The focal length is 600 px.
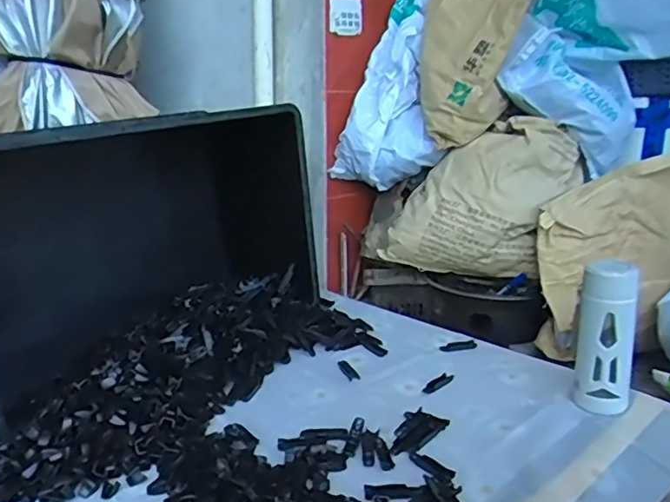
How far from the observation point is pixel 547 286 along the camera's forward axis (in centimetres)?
115.8

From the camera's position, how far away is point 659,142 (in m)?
1.26

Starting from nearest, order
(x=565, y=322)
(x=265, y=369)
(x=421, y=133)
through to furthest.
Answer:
(x=265, y=369)
(x=565, y=322)
(x=421, y=133)

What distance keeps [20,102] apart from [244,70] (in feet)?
1.77

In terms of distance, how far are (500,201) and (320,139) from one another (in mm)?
432

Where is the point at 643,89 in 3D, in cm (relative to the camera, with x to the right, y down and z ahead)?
(65.9, -34.5, 128.9)

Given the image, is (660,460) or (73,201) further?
(73,201)

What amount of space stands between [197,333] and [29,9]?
3.123 feet

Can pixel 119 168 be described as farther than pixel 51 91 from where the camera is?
No

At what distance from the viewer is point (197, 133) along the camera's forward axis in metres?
1.16

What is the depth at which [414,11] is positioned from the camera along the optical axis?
1.34 metres

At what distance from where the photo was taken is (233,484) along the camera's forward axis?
676 mm

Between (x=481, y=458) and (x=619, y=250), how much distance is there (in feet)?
2.03

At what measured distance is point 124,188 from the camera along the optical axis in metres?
1.22

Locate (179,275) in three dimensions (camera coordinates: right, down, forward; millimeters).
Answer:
(-343, 54, 1309)

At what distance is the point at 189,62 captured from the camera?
5.624 feet

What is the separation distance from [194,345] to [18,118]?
0.84m

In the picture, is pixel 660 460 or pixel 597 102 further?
pixel 597 102

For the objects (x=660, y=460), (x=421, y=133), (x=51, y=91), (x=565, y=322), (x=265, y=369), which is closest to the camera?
(x=660, y=460)

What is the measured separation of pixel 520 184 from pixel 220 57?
0.88 meters

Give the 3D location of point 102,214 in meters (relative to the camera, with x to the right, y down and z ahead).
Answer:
(-0.479, -0.076, 1.223)

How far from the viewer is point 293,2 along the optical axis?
4.447 feet

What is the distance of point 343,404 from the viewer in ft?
2.89
